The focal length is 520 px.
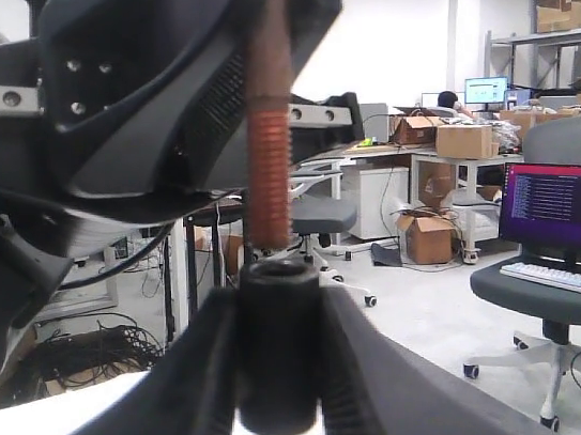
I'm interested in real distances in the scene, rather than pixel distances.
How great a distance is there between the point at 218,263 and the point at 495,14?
4.45 m

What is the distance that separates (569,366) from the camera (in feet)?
6.31

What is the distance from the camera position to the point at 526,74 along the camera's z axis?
5569 mm

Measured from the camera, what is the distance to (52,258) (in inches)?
8.83

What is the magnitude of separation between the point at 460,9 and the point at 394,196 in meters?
2.56

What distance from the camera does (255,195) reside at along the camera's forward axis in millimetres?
101

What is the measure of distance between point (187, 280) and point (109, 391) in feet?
4.49

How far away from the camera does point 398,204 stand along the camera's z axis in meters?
3.86

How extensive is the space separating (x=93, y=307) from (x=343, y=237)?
1.85m

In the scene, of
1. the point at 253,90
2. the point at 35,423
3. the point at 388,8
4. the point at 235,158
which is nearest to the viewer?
the point at 253,90

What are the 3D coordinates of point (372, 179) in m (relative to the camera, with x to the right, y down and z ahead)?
(0.592, -0.278, 3.762)

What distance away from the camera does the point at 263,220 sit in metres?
0.10

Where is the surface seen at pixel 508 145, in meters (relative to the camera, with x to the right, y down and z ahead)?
(1.412, -0.467, 3.419)

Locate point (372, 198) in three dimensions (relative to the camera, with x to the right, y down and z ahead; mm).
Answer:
(595, -141, 3793)

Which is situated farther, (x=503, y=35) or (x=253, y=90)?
(x=503, y=35)

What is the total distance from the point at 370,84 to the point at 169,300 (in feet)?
11.15

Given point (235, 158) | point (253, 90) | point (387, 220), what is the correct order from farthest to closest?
point (387, 220) → point (235, 158) → point (253, 90)

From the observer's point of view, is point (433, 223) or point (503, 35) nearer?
point (433, 223)

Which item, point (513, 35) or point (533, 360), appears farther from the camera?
point (513, 35)

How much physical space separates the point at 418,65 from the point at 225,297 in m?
5.43

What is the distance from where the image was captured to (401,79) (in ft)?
16.75

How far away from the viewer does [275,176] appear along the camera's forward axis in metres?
0.10

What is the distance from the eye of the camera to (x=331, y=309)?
0.10 metres
